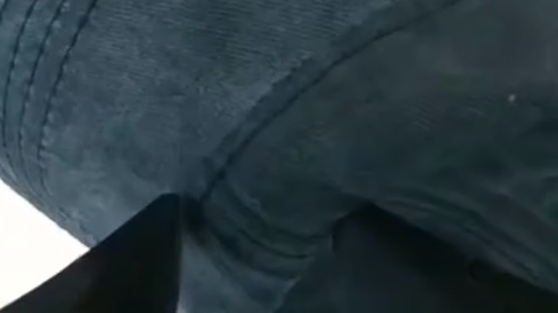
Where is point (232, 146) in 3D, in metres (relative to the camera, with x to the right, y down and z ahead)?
(-0.009, -0.002, 0.099)

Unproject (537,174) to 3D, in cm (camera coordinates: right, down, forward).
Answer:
(4.8, 0.3, 10.5)

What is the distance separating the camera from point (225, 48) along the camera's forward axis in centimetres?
9.6

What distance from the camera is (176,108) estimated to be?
10.1 centimetres

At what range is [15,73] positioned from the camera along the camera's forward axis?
0.344 feet

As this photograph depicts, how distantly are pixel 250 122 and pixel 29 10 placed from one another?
0.166 feet

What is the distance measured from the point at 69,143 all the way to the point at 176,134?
0.086 feet

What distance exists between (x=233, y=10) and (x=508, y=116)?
0.053m

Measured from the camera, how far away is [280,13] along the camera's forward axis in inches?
3.65

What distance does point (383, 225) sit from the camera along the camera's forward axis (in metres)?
0.091

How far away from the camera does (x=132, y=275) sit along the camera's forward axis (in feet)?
0.227

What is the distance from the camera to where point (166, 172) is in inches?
4.20

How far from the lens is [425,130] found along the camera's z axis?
0.317ft

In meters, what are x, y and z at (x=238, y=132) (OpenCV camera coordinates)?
(-0.008, -0.005, 0.098)

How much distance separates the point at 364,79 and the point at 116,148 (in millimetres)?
52

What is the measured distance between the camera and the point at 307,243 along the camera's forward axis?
0.104m

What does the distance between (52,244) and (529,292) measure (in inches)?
7.06

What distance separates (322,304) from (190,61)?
57 mm
